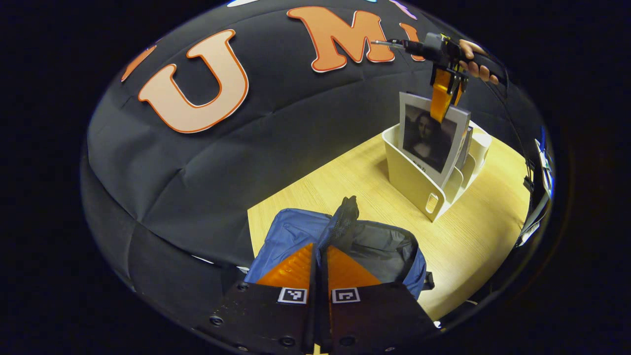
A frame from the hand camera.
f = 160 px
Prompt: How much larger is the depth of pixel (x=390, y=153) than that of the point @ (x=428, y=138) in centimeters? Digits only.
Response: 12.3

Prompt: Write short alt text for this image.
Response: Handheld grippers working over a table with an open bag

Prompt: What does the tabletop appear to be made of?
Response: It looks like light-coloured wood or a wood-effect laminate.

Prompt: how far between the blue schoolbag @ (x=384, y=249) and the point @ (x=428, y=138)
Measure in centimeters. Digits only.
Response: 28.6

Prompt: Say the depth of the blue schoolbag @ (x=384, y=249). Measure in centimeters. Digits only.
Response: 29.1

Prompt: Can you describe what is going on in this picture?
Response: A fisheye view from a gripper shows a light-coloured table with an open bag and a pale holder with upright flat items in it. A hand holds a second gripper with orange fingers over the holder, next to a picture of a long-haired woman. Dark fabric with big orange letters hangs behind the table.

